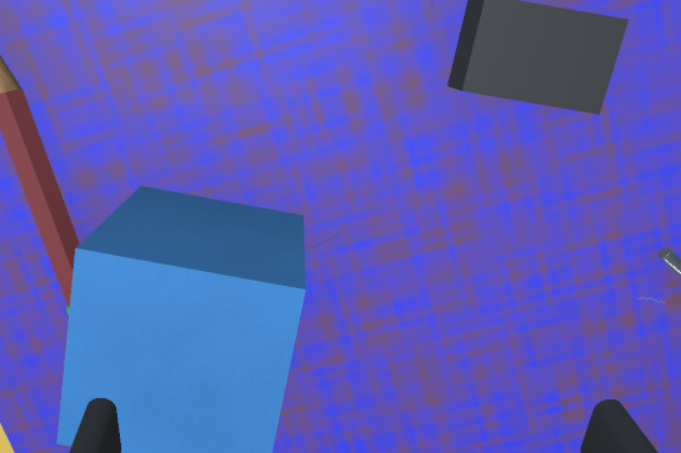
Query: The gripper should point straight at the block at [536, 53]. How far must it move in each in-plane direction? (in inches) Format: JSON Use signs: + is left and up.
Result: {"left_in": -2.1, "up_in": 2.5}
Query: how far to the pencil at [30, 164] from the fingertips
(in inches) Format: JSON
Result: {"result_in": 4.5}
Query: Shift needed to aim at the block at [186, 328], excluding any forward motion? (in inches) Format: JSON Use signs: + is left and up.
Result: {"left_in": 1.4, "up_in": 0.4}
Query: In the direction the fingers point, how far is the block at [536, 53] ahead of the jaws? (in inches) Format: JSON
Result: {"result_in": 2.4}
